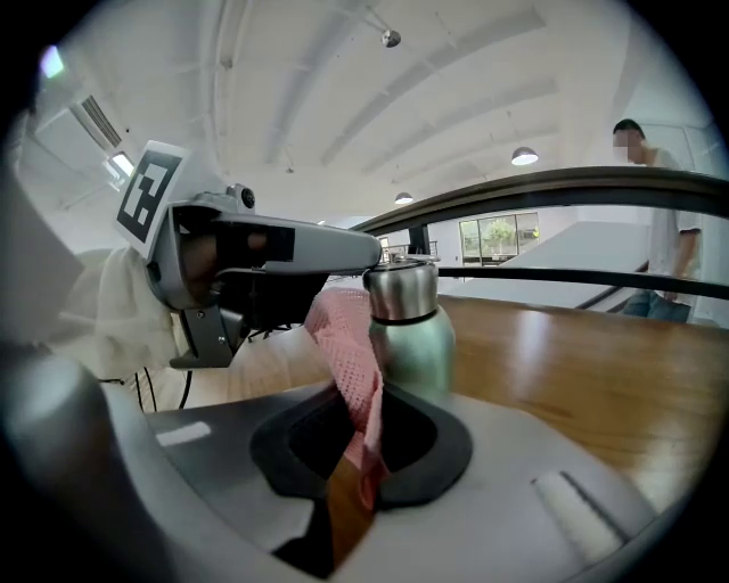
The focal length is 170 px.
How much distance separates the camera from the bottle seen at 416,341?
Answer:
about 10.3 centimeters
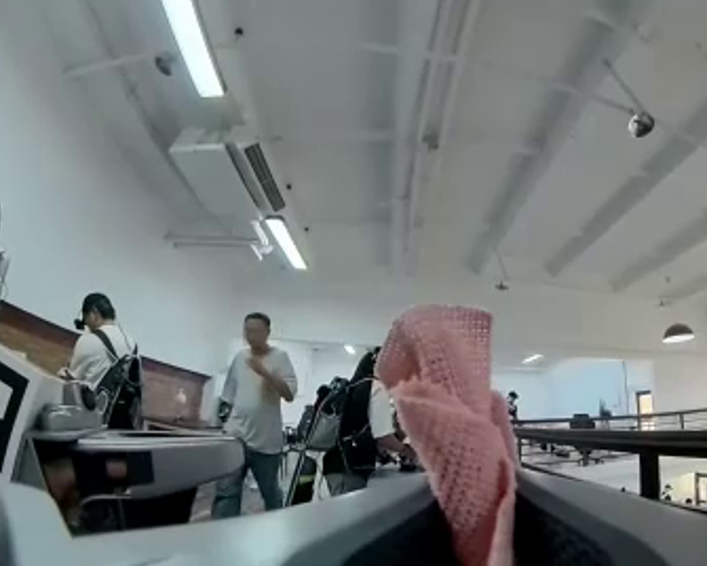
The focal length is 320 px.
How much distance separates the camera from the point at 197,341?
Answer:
about 514.4 centimeters
